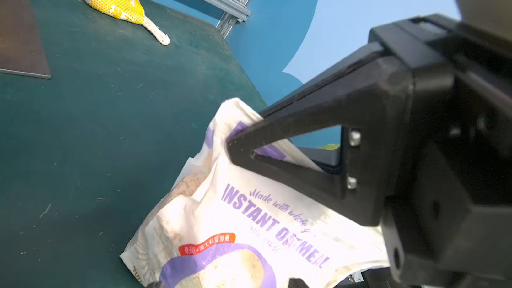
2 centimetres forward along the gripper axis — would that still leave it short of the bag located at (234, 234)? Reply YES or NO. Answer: YES
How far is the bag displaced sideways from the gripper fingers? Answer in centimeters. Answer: For the bag: 0.4 centimetres to the right.
